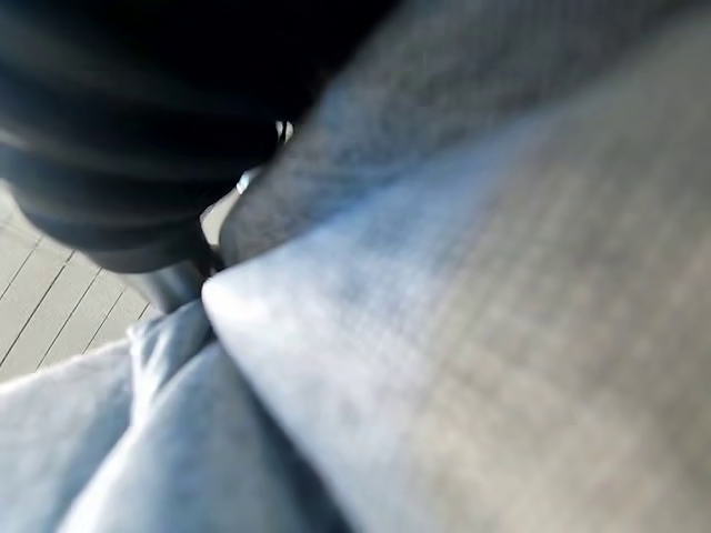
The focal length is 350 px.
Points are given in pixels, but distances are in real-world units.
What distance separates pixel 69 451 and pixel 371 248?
0.089 metres

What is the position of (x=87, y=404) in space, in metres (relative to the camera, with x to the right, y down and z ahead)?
(-0.066, 0.032, 0.092)

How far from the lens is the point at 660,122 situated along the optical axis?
39 millimetres

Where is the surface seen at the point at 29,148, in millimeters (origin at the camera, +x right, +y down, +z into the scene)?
(-53, -23, 60)

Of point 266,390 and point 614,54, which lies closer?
point 614,54

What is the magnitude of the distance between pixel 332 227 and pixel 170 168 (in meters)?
0.035

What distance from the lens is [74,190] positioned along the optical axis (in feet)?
0.222

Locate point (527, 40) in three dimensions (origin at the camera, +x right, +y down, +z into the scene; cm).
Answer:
(2.6, -3.4, 4.9)

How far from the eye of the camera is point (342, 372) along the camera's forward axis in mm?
62

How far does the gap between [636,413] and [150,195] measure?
8.8cm

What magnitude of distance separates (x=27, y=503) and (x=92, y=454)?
2.5 centimetres

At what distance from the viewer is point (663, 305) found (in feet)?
0.126

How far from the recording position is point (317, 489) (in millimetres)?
63

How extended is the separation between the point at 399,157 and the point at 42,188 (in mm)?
67

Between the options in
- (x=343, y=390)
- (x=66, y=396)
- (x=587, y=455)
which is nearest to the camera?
(x=587, y=455)

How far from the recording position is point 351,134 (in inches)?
2.66

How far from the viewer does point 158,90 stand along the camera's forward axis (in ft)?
0.189

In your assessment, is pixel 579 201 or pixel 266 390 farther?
pixel 266 390

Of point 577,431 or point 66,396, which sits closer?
point 577,431

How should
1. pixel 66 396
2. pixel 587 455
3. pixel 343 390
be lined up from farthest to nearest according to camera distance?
1. pixel 66 396
2. pixel 343 390
3. pixel 587 455

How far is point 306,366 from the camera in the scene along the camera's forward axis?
68mm

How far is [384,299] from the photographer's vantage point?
5.9cm
